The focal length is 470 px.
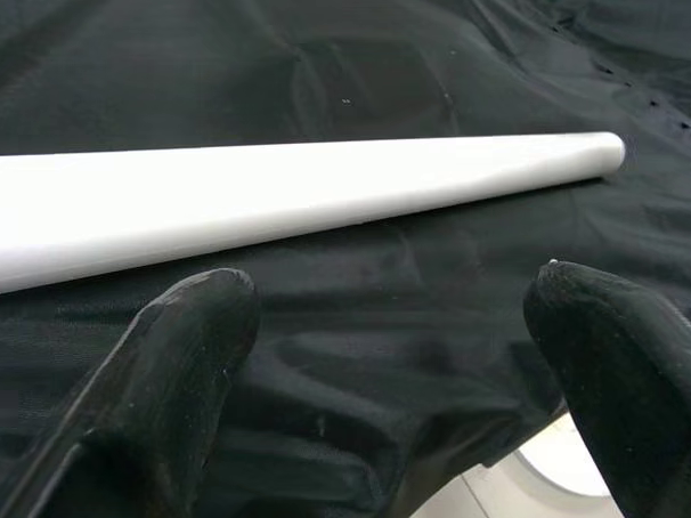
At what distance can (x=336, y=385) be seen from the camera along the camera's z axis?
0.14 meters

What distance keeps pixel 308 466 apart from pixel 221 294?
2.53 inches

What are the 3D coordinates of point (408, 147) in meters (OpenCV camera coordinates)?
(0.025, -0.044, 0.183)

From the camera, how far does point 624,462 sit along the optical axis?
0.226ft

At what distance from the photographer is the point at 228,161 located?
13.1cm

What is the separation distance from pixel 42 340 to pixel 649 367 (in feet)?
0.43

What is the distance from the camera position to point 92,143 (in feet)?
0.56

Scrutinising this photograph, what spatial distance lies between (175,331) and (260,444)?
65 millimetres

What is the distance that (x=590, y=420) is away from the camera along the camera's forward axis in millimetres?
76

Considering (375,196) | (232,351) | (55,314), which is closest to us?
(232,351)

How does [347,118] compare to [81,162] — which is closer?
[81,162]

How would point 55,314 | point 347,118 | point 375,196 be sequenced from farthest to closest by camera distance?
point 347,118 > point 375,196 > point 55,314

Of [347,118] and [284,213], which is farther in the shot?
[347,118]

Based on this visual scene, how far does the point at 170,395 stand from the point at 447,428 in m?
0.10

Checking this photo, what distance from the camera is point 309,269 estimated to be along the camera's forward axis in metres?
0.16

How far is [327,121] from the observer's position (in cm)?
22.7

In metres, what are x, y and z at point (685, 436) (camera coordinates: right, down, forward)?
(0.043, 0.022, 0.057)

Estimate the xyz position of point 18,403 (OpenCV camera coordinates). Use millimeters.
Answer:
(-76, 33, 107)

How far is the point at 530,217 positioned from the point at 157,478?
0.21 meters

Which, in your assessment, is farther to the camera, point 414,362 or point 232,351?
point 414,362

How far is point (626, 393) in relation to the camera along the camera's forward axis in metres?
0.07

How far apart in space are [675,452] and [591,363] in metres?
0.02

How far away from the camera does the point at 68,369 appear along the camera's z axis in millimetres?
114
